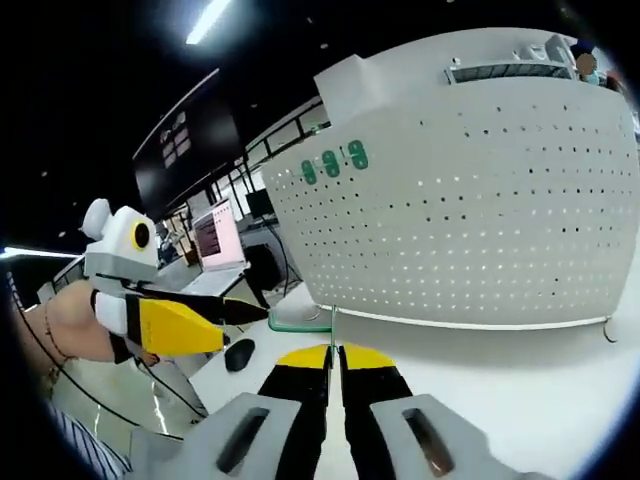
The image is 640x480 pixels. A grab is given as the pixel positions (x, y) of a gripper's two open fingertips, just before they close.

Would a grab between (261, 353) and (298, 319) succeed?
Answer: Yes

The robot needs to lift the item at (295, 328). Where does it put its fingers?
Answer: [[273, 355], [297, 335]]

